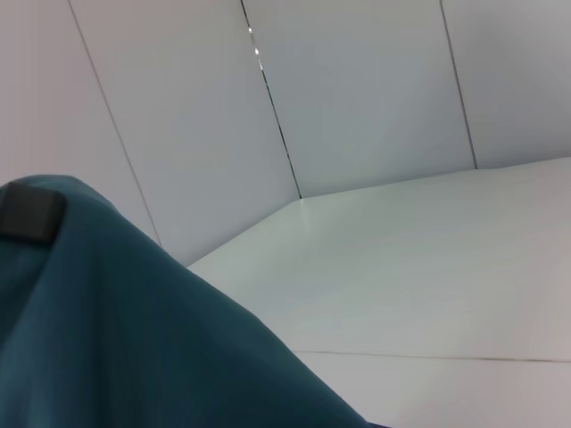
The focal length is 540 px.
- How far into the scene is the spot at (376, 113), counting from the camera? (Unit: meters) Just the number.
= 1.026
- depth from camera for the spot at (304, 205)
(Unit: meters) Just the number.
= 1.127
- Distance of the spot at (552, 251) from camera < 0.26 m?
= No
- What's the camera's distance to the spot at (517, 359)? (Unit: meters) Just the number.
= 0.382
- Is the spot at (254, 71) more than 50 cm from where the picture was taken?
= Yes
